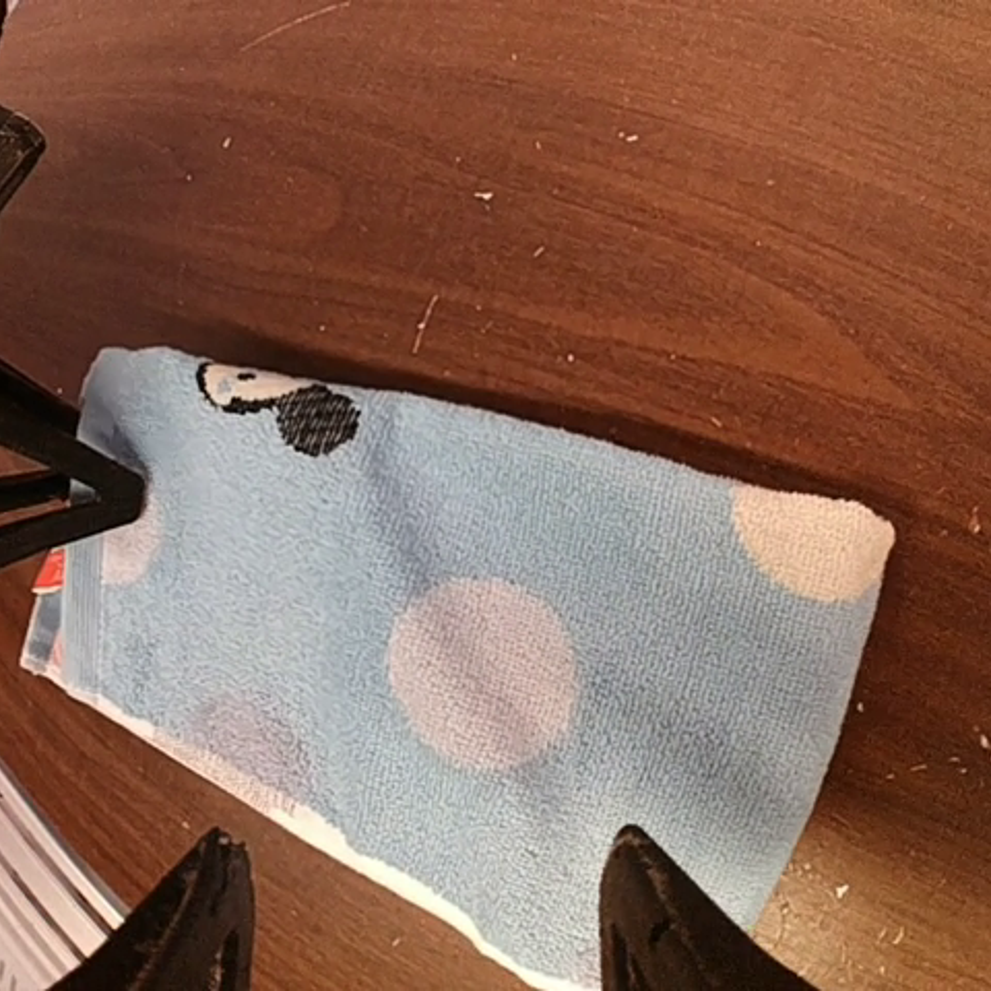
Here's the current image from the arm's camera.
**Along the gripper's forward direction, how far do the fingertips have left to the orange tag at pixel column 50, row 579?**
Around 147 mm.

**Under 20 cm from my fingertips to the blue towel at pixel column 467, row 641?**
Yes.

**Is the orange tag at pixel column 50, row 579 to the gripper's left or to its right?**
Left.

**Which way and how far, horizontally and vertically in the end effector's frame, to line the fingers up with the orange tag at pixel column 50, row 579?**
Left 140 mm, then down 41 mm.

